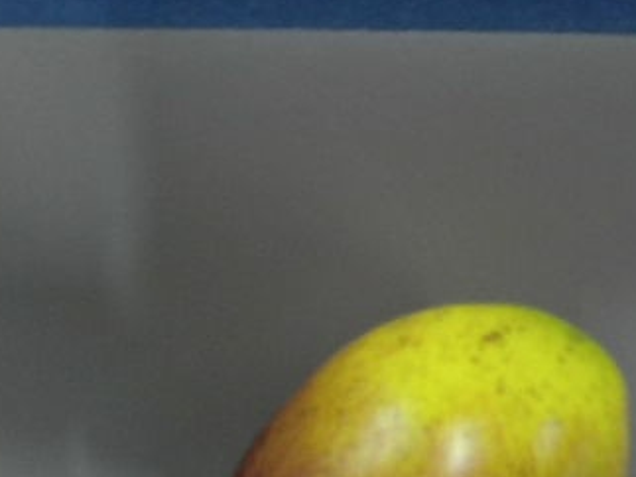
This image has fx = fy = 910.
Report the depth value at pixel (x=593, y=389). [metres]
I'd estimate 0.138 metres.
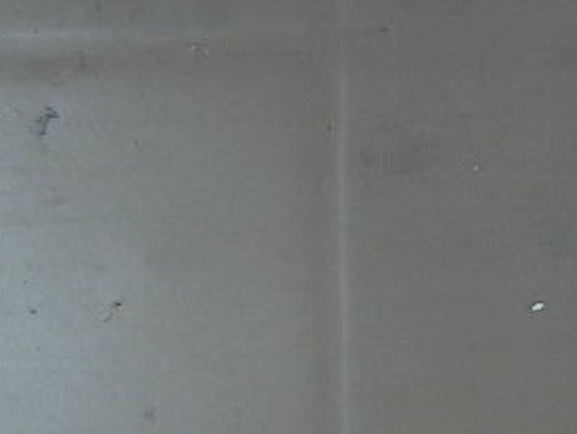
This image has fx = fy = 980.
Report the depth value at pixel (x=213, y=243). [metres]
I'd estimate 0.416 metres.
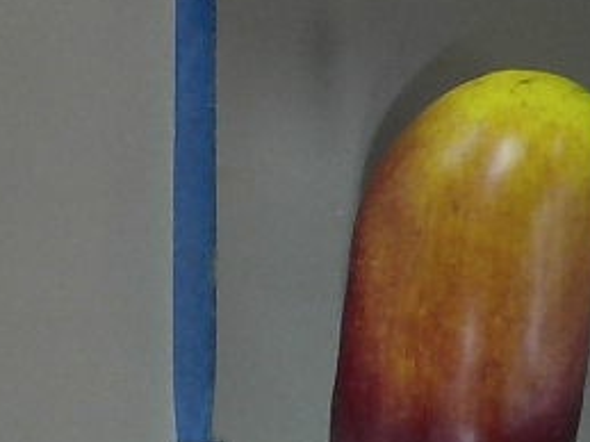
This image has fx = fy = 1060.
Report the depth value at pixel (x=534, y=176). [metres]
I'd estimate 0.240 metres.
